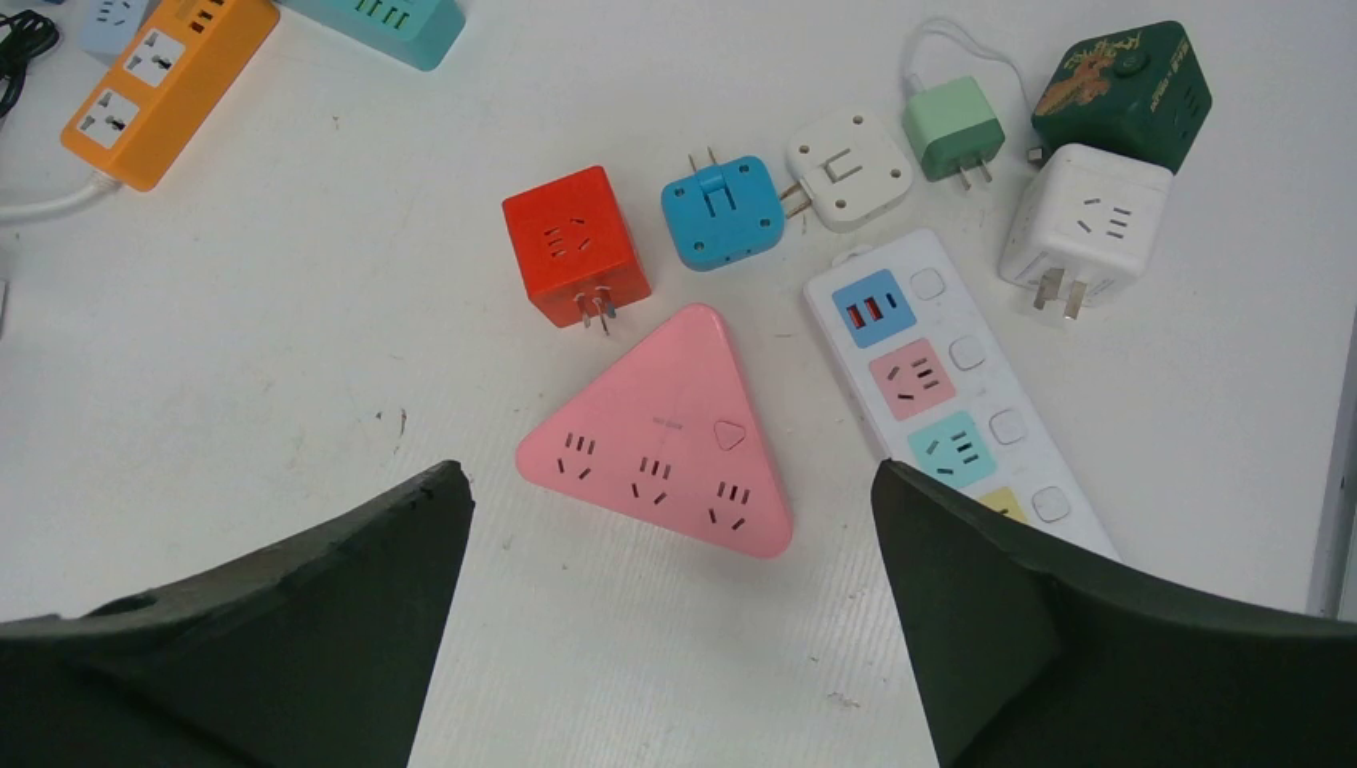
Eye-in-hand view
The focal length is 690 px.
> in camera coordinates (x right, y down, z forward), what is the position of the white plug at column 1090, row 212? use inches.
7.8, -3.4, 13.0
